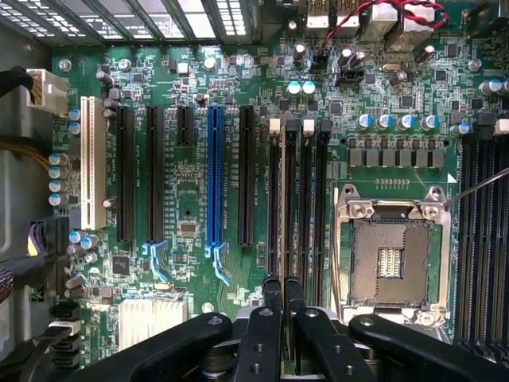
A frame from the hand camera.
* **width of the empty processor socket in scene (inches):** 2
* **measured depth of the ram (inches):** 8
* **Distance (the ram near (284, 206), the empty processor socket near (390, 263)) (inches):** 3
